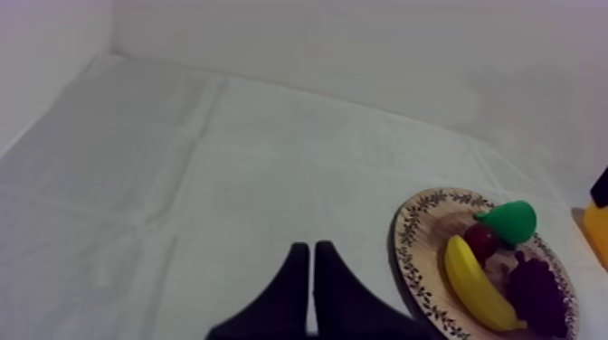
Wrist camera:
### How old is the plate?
Can't tell from a photo.

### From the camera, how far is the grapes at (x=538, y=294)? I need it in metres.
0.33

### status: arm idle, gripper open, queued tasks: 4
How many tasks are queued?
There are 4 tasks queued.

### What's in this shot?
A patterned plate of what looks like toy fruit sits on a white-covered surface, with dark gripper fingers at the bottom edge and something yellow partly in view at the right.

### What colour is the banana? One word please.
Yellow

